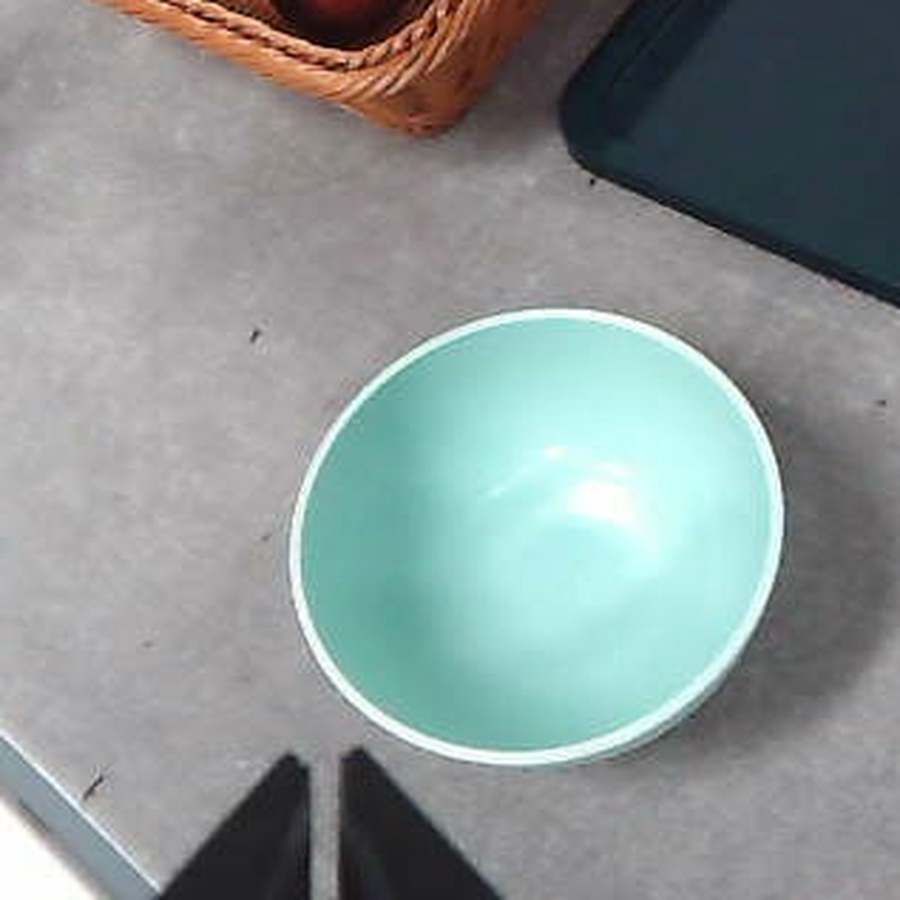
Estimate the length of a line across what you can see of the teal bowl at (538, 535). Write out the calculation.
Actual size ≈ 12.2 cm
Edge pixels: (291, 536), (779, 536)
Size in pixels = 779 − 291 = 488 px
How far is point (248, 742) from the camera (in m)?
0.375
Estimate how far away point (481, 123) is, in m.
0.439
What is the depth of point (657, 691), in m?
0.324
